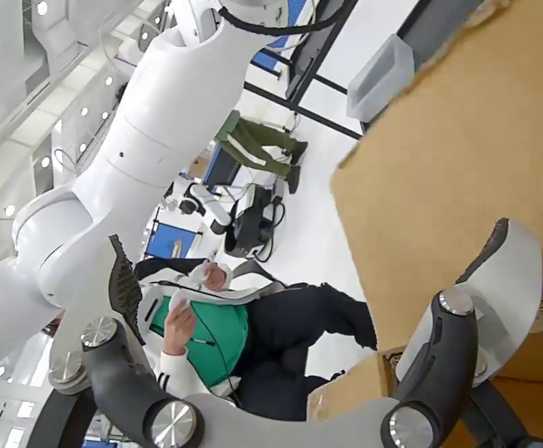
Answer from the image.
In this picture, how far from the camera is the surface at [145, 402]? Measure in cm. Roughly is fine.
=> Somewhere near 7 cm.
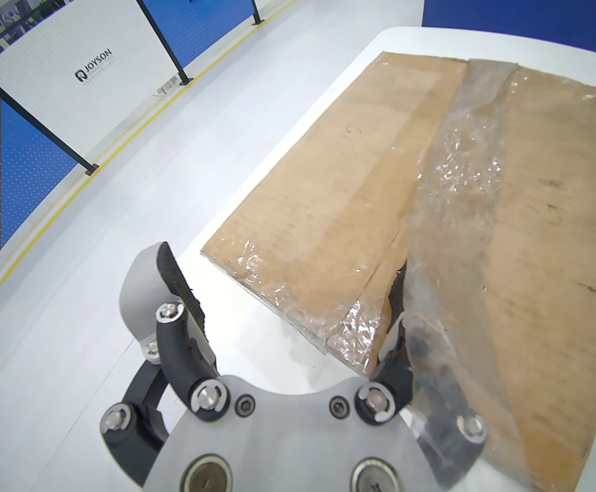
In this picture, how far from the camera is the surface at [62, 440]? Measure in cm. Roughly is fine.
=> Somewhere near 95 cm.
